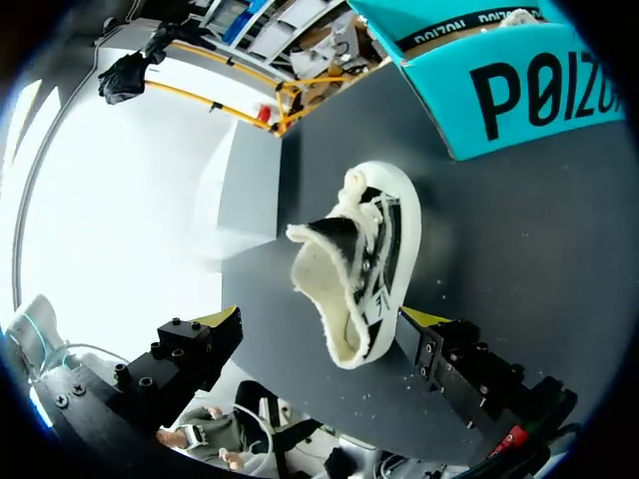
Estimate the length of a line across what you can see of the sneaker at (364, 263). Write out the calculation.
True size ≈ 15.4 cm
Opposite edges: (304, 294), (421, 235)
Apparent size = √((421 - 304)² + (294 - 235)²) = 131 px
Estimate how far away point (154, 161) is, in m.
1.212
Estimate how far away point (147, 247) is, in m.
1.132
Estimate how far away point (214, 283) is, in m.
1.313
